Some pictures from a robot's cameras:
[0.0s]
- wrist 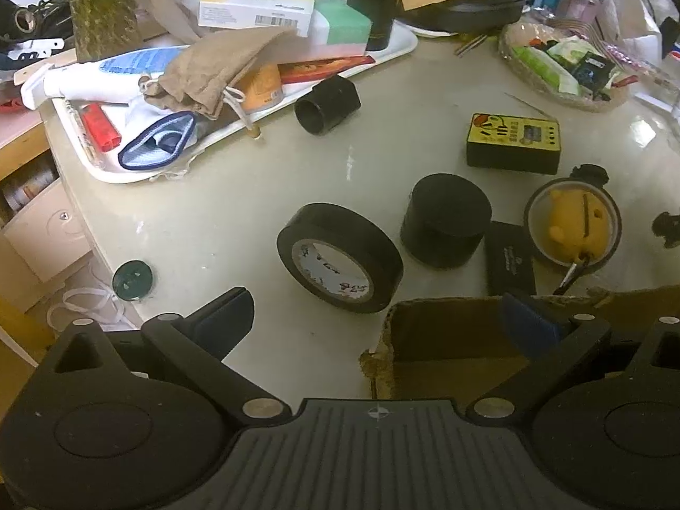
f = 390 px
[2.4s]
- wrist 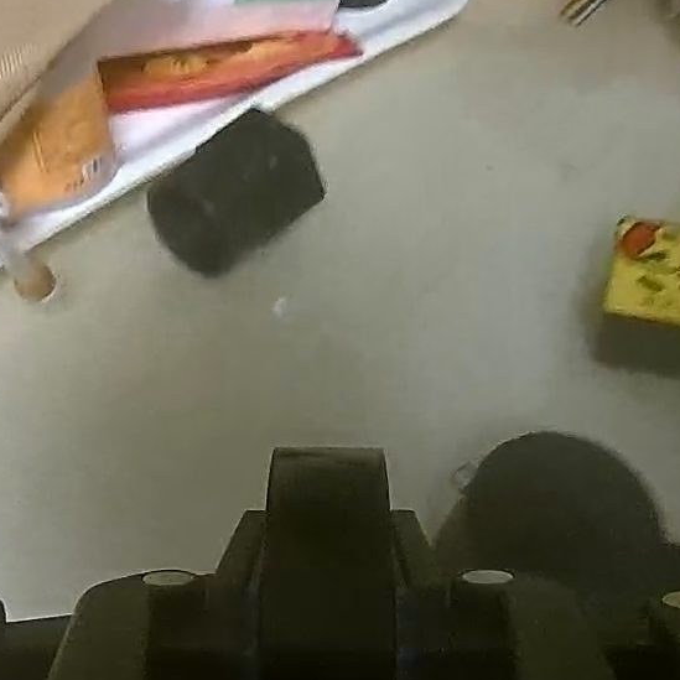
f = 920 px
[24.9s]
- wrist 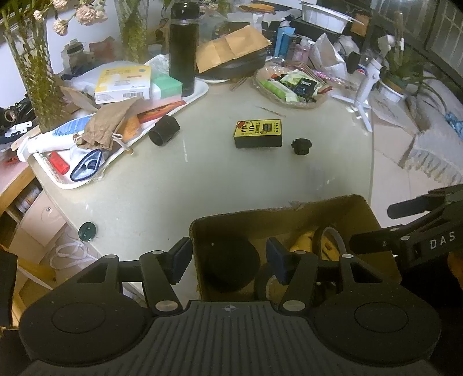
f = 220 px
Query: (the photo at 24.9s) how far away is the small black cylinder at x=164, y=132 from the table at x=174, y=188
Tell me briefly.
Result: Around 0.109 m, point to point.
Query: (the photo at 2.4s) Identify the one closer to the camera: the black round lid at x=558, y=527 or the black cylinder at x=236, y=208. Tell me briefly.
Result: Looks like the black round lid.
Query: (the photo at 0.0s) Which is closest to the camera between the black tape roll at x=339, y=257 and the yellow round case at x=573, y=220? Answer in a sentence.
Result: The closer one is the black tape roll.
